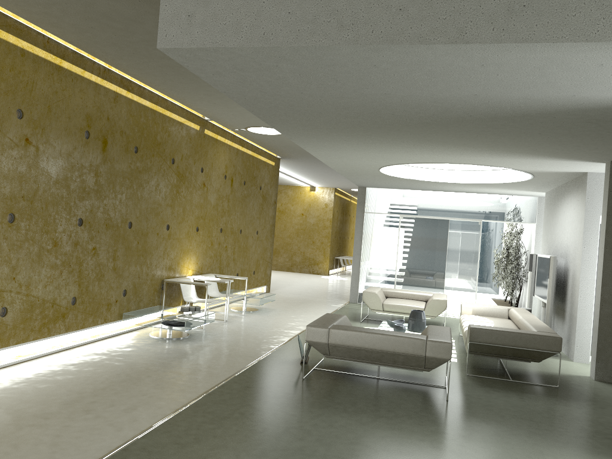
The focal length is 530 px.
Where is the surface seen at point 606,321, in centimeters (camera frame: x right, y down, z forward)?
(368, 112, 648)

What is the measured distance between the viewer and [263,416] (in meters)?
4.35

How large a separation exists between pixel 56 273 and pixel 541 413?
5.13 meters

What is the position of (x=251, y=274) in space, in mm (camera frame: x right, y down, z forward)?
(-1195, 984, 11710)

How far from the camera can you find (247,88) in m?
4.45

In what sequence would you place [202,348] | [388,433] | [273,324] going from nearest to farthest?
[388,433]
[202,348]
[273,324]

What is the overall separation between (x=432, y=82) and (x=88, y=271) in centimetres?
449

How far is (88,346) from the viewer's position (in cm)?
623

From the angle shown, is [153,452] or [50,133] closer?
[153,452]

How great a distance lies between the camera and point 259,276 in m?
12.2

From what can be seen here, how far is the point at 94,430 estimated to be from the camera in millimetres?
3790

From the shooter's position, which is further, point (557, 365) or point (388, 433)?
point (557, 365)

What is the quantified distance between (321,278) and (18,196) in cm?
1365

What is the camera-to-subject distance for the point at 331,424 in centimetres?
429

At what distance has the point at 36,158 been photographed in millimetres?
5320

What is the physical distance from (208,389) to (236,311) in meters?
4.82

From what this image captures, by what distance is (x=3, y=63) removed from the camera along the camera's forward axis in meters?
4.85

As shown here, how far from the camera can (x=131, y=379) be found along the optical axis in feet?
16.6

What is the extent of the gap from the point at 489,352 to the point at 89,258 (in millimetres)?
4869

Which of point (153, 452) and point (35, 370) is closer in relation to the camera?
point (153, 452)

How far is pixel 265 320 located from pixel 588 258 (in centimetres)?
503

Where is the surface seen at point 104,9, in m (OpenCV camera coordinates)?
(-1.73, -1.88, 4.54)

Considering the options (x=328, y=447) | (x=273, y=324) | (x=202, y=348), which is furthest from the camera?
(x=273, y=324)
